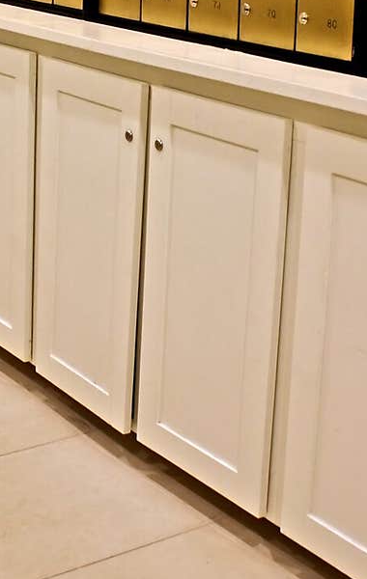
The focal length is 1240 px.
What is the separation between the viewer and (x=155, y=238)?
8.07 feet

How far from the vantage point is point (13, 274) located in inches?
117

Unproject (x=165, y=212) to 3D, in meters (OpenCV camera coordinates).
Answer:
(-0.04, -0.15, 2.42)

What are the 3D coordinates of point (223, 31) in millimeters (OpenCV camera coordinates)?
(81, -524, 2489)

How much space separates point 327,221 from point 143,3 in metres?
0.91

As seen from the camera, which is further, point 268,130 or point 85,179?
point 85,179

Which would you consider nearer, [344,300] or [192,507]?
[344,300]

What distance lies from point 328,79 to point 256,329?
1.53 ft

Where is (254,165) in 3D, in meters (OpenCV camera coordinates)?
(0.13, -0.22, 2.19)

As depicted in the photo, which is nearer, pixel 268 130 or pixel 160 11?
pixel 268 130

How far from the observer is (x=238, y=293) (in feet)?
7.47

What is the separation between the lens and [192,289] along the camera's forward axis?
7.82 ft

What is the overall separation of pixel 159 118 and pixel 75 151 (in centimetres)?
34

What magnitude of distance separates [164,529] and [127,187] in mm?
683

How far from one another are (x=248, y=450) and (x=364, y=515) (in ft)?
0.98

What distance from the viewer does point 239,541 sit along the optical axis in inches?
93.0

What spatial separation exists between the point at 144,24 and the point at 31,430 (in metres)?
0.94

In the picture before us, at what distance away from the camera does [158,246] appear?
2457mm

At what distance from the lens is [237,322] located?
2286mm

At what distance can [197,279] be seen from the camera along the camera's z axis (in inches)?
93.2

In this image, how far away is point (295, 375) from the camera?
2.16m
